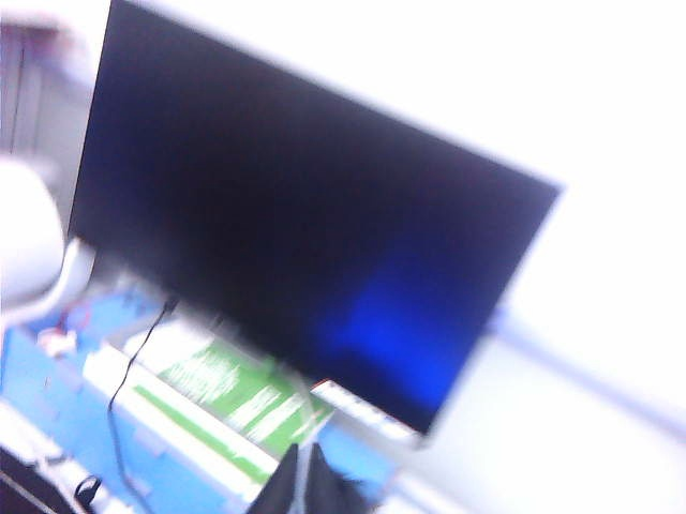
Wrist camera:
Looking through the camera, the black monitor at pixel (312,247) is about 0.522 metres away.
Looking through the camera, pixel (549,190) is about 0.426 metres away.
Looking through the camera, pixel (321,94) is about 0.484 metres away.
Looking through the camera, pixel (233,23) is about 0.616 metres away.
